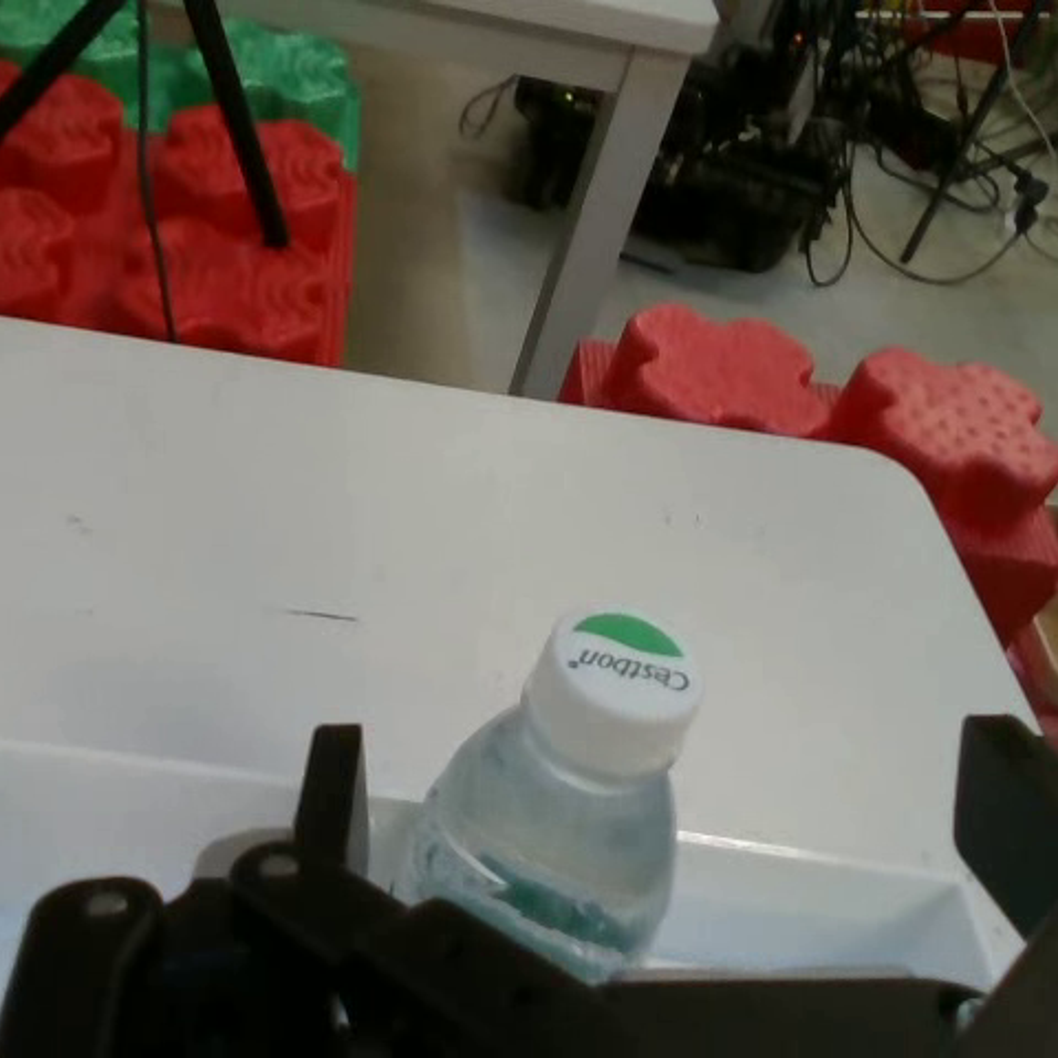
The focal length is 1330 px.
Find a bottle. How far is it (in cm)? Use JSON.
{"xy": [545, 827], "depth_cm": 27.3}
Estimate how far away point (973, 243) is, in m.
2.175
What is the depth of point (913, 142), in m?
2.299
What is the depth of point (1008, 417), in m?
0.825
